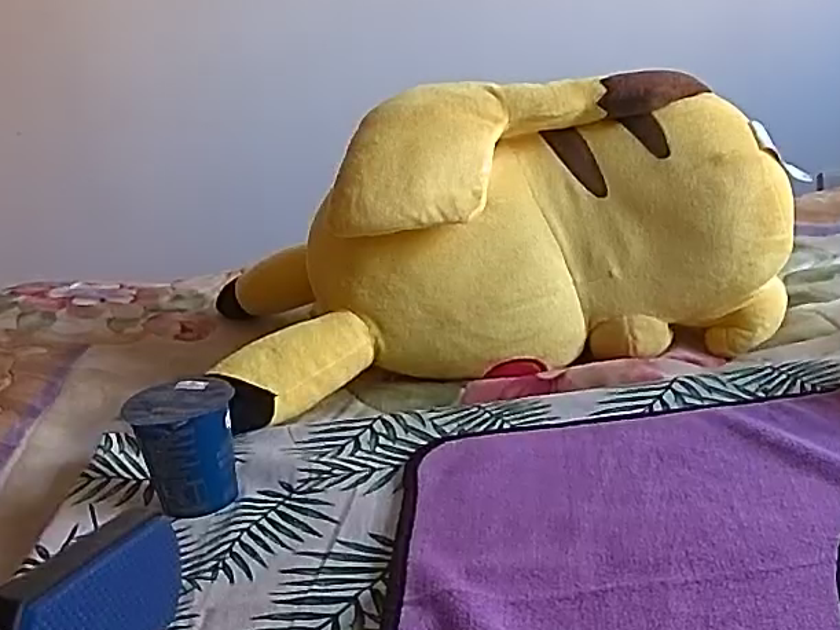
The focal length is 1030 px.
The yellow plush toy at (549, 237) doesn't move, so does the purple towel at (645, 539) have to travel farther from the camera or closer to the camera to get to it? farther
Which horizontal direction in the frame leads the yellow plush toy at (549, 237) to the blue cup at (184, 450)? left
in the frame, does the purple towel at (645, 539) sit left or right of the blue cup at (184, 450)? right
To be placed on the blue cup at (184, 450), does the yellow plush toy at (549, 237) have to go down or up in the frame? down
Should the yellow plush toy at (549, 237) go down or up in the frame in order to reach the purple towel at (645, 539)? down
